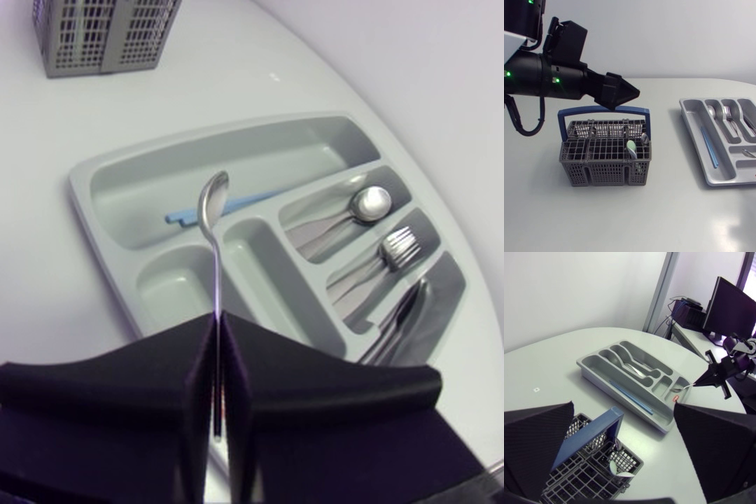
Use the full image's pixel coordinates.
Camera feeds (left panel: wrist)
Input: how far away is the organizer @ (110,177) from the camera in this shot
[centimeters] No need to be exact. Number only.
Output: 22
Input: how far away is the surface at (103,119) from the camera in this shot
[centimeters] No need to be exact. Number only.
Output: 27
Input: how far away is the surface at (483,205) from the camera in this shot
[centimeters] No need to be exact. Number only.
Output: 52
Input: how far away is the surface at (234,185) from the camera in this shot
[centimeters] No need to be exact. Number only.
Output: 31
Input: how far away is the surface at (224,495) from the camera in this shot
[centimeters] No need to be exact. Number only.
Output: 17
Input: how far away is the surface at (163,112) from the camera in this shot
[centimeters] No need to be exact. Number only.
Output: 31
